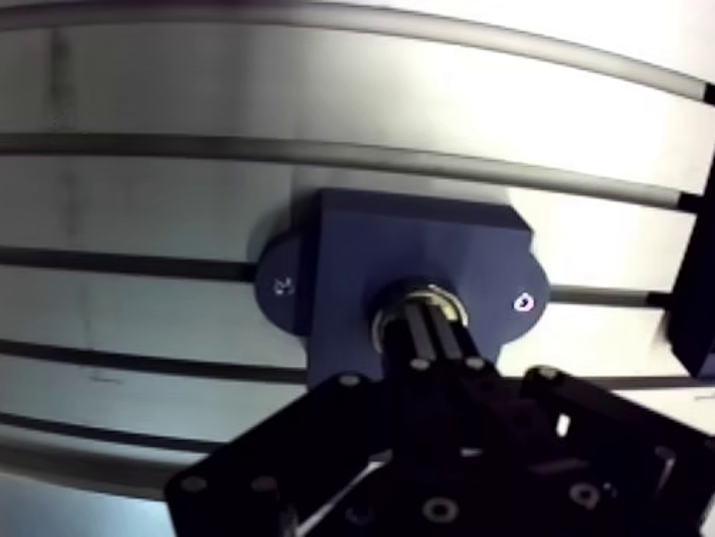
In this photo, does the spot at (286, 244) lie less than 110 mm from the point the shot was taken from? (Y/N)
N

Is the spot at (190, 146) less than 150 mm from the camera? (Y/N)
N

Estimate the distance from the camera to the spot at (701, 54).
181 mm

